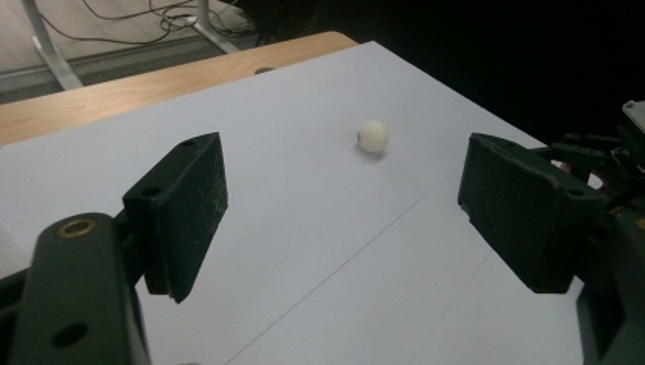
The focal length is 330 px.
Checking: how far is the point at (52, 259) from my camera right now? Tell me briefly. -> 6.1 centimetres or so.
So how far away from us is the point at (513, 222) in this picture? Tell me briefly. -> Approximately 8.7 centimetres.
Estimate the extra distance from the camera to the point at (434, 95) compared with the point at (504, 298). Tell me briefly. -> I'd say 25.3 centimetres.
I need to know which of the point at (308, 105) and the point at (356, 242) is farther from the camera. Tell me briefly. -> The point at (308, 105) is further.
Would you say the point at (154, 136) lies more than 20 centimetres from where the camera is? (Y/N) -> Y
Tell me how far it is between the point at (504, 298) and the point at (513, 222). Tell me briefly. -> Best guess: 27.9 centimetres.
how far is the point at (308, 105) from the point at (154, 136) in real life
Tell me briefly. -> Best guess: 20.3 centimetres.
